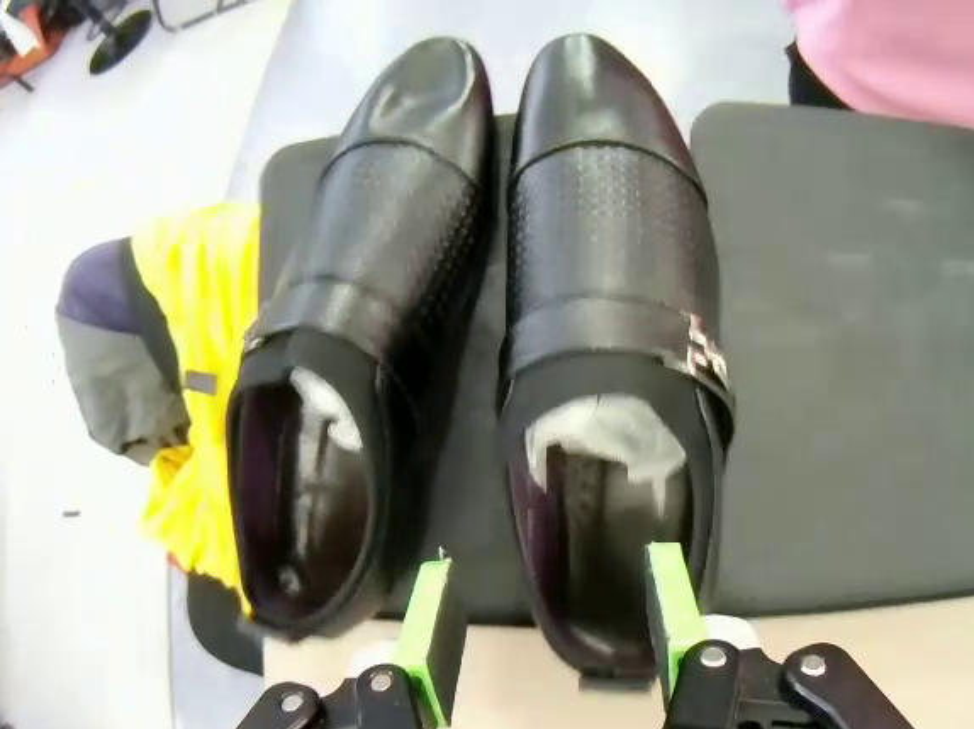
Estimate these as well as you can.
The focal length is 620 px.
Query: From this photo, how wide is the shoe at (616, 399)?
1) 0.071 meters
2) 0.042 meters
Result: 1
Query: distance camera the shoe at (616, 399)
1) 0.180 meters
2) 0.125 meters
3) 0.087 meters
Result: 1
